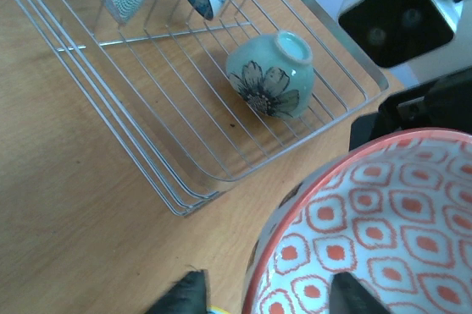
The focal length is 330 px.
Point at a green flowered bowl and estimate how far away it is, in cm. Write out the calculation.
Location: (270, 75)
Opposite edges: (226, 75), (314, 75)
Size in the image = 314 - 226 = 88 px
True size ≈ 10.5 cm
Distance = focal length * true size / size in the image = 330 * 10.5 / 88 = 39.4 cm
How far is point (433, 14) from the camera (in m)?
0.140
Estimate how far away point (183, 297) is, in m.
0.076
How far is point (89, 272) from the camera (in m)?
0.248
